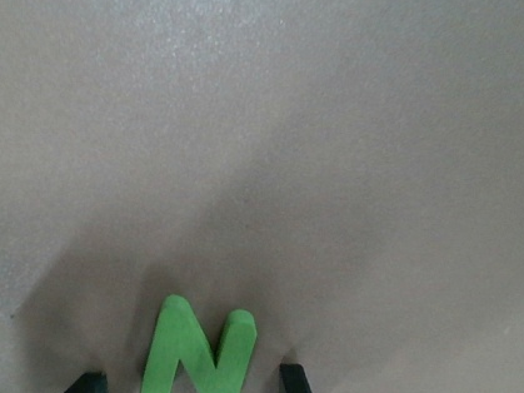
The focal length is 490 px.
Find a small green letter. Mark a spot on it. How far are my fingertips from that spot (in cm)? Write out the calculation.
Where the fingertips would meet: pixel (191, 386), depth ~ 16.4 cm
Small green letter: pixel (179, 339), depth ~ 14.2 cm
Ahead = object depth - fingertip depth = 14.2 - 16.4 = -2.2 cm
Right of the fingertips ~ -0.2 cm
Down from the fingertips ~ -2.2 cm
Distance = sqrt(ahead**2 + right**2 + down**2) = sqrt((-2.2)**2 + (-0.2)**2 + (-2.2)**2) = 3.1 cm
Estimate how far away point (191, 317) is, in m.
0.14
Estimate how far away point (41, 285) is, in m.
0.14
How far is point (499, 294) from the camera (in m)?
0.15
